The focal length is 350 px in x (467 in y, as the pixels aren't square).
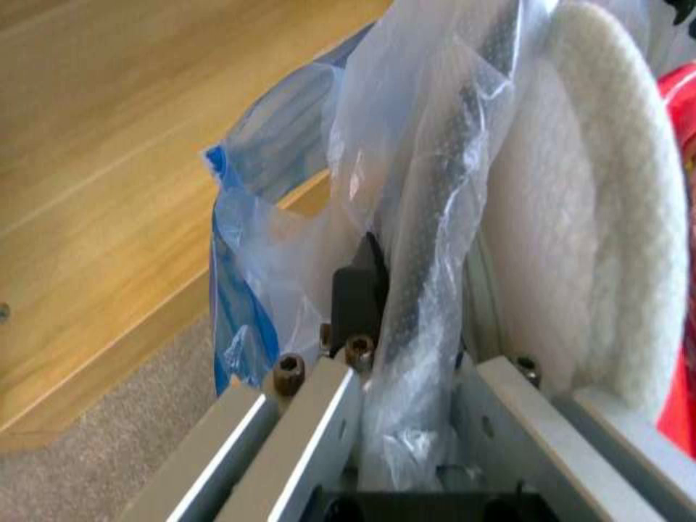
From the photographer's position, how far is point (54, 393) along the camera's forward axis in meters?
0.294

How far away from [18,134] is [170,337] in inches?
8.11

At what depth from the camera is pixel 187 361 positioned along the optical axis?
39.8 cm

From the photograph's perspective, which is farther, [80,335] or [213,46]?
[213,46]

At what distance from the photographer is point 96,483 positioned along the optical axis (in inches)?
13.82

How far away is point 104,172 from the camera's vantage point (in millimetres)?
347

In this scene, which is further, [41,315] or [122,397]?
[122,397]

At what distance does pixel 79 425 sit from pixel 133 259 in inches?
6.04

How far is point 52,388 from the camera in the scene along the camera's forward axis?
29.1 centimetres

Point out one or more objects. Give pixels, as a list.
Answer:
- crinkly clear plastic bag (427, 239)
- fleecy white slipper (601, 218)

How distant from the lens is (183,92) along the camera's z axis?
385 millimetres

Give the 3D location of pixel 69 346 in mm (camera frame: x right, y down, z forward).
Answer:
(-238, 53, 300)

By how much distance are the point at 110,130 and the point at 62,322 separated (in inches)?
5.96

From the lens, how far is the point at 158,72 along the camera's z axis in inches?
15.21

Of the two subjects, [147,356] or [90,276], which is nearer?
[90,276]

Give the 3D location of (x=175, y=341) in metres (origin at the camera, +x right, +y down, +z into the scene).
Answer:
(-0.194, 0.066, 0.400)

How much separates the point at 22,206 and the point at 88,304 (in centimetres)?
9.8

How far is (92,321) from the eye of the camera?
12.15 inches
